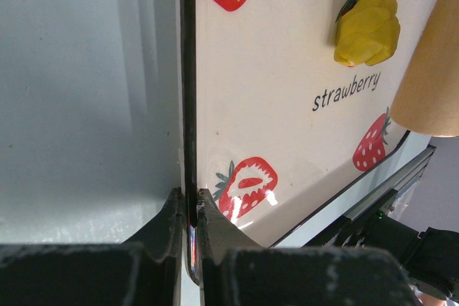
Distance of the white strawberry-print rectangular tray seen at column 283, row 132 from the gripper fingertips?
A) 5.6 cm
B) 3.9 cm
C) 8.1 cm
C

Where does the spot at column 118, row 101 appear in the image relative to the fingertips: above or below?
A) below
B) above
B

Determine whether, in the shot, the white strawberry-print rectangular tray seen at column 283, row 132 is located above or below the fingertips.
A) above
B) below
A

